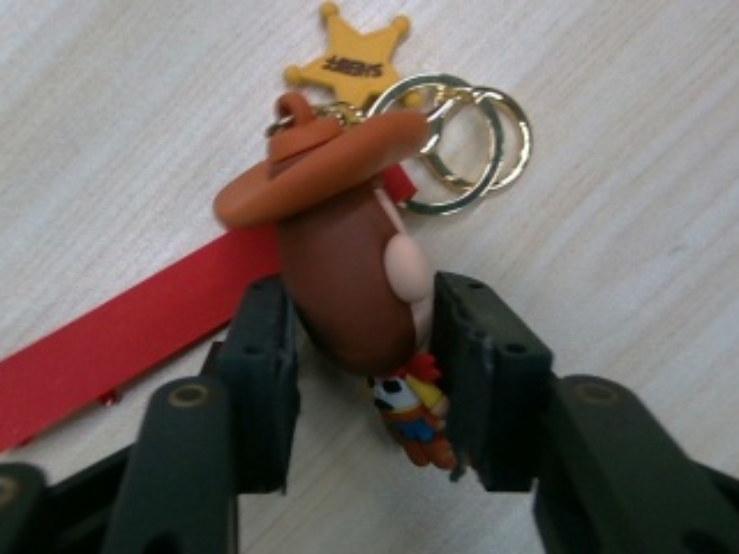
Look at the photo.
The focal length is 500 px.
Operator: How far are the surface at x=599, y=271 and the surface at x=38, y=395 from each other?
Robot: ~4.9 inches
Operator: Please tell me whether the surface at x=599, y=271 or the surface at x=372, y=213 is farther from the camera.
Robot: The surface at x=599, y=271
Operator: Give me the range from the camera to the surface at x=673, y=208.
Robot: ~4.5 inches
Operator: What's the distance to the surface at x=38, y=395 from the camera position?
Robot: ~3.9 inches
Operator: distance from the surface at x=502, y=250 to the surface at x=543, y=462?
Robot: ~2.0 inches
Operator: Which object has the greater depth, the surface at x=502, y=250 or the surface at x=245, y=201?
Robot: The surface at x=502, y=250
